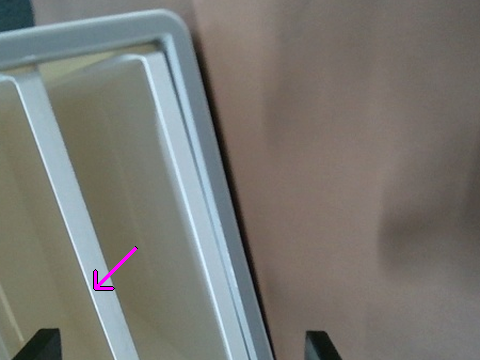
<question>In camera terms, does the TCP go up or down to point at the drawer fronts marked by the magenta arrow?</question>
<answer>up</answer>
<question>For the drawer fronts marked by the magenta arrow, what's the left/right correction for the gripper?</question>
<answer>left by 1.8in</answer>
